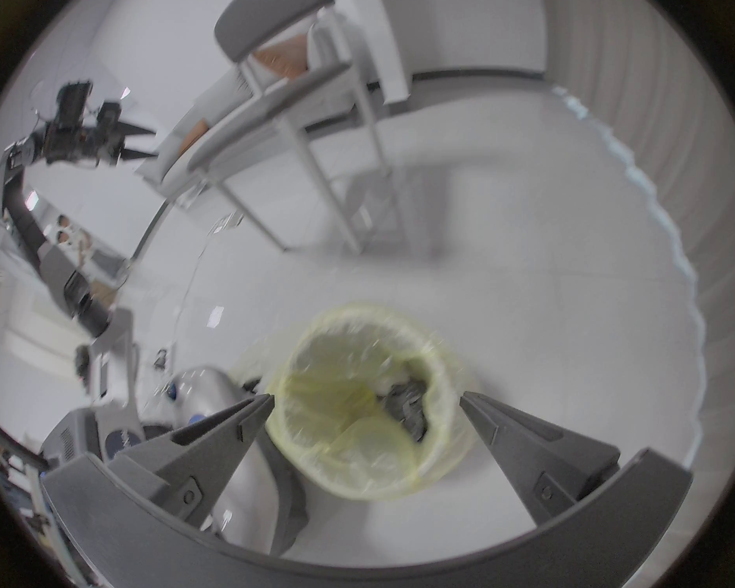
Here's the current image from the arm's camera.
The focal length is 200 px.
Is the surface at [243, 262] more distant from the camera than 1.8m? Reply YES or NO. NO
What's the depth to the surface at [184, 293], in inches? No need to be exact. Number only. 36
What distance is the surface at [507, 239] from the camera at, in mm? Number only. 478
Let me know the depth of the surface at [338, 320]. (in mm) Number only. 269
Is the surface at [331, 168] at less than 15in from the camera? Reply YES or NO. NO
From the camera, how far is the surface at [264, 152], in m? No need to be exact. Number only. 1.35
